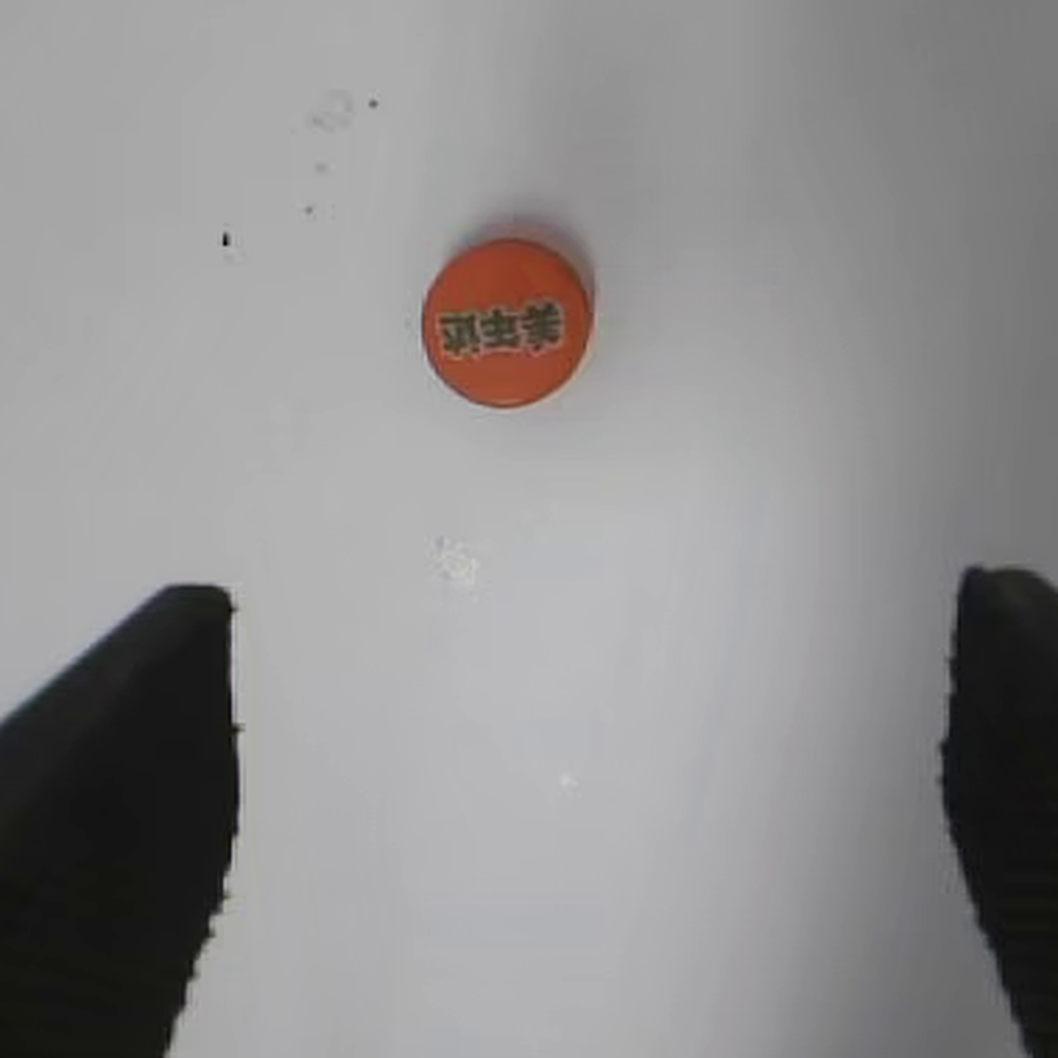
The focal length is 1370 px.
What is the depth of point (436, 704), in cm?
26.2
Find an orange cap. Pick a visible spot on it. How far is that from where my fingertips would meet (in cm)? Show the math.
Where the fingertips would meet: pixel (596, 685), depth ~ 12.1 cm
Orange cap: pixel (506, 314), depth ~ 23.4 cm
Ahead = object depth - fingertip depth = 23.4 - 12.1 = 11.3 cm
Right of the fingertips ~ -1.6 cm
Down from the fingertips ~ -4.0 cm
Straight-line distance = sqrt(ahead**2 + right**2 + down**2) = sqrt(11.3**2 + (-1.6)**2 + (-4.0)**2) = 12.1 cm
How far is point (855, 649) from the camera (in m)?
0.251
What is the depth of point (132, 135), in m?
0.249
